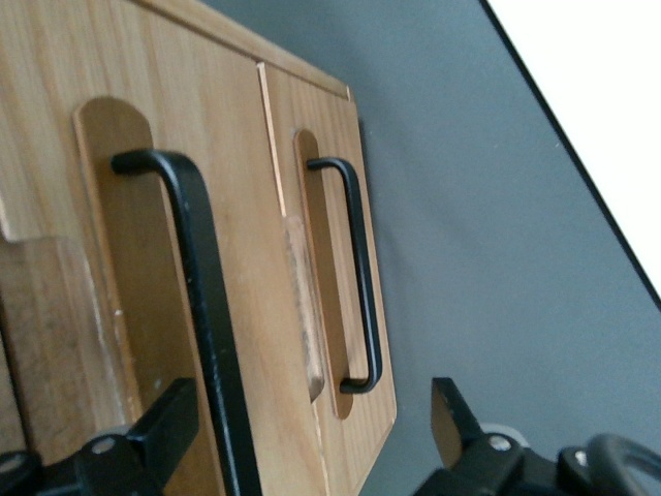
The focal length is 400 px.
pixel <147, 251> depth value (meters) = 0.150
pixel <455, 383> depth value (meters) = 0.398
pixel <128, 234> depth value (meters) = 0.144
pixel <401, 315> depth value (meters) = 0.411
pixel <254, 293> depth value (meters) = 0.214
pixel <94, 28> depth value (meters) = 0.146
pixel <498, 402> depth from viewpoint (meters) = 0.383
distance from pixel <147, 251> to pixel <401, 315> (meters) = 0.303
